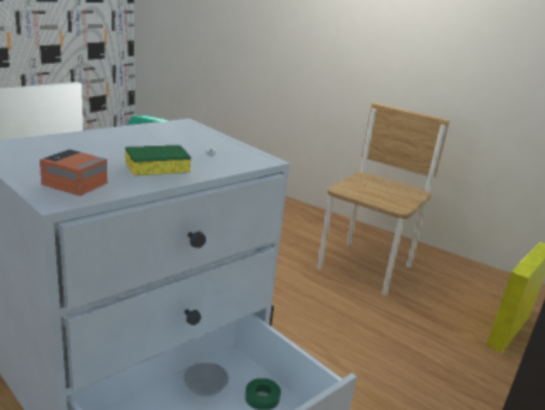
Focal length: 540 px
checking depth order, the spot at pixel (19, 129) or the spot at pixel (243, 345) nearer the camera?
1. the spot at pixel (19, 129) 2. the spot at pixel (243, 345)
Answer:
2
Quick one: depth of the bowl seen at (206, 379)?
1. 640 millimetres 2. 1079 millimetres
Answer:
2
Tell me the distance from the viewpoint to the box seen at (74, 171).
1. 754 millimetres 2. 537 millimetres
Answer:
1
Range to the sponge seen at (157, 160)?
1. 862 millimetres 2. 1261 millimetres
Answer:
1
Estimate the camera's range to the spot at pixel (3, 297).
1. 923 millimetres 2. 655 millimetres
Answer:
1
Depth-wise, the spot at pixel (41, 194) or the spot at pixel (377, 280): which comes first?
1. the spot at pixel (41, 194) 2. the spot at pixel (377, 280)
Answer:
1
